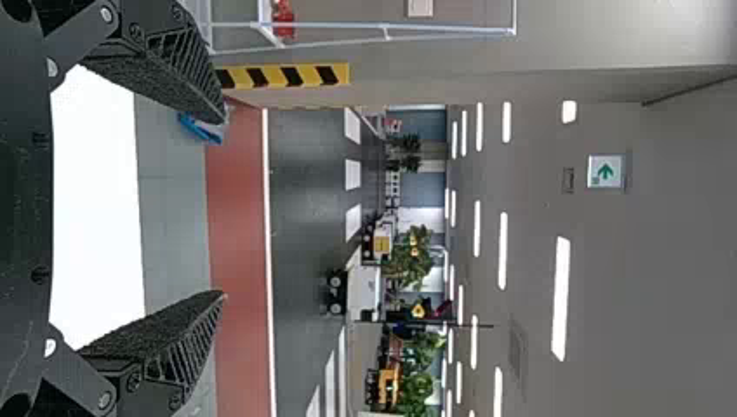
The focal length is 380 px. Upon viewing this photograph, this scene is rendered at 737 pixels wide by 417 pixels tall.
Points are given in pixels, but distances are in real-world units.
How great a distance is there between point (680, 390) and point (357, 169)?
21.355 feet

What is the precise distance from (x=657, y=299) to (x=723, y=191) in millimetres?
811

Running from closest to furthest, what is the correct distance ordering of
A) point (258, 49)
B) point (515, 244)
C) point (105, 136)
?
point (105, 136) → point (258, 49) → point (515, 244)

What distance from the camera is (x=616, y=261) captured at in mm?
2812

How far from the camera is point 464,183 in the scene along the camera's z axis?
10.330m

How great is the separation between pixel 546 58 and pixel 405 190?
13.571 meters

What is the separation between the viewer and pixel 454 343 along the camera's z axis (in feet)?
38.091

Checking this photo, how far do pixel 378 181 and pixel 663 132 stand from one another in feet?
34.414

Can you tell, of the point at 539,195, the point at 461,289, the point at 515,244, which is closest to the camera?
the point at 539,195

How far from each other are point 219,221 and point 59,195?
6.489 ft

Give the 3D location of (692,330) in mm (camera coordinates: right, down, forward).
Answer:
(1784, 685, 2052)

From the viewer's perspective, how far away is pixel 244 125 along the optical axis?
2541 millimetres

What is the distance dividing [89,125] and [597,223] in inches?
138.35

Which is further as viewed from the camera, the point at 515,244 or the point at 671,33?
the point at 515,244

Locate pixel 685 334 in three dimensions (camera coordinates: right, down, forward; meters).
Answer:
(1.787, 0.720, 2.100)

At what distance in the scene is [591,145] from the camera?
3.232 meters

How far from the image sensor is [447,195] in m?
14.577

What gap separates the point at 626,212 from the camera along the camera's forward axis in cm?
268.8

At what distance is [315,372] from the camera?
4567mm

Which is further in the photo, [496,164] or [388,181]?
[388,181]

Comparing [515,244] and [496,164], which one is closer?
[515,244]

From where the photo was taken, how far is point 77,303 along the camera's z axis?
0.359 meters

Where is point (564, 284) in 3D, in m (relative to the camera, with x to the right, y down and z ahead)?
(1.934, 0.766, 3.707)
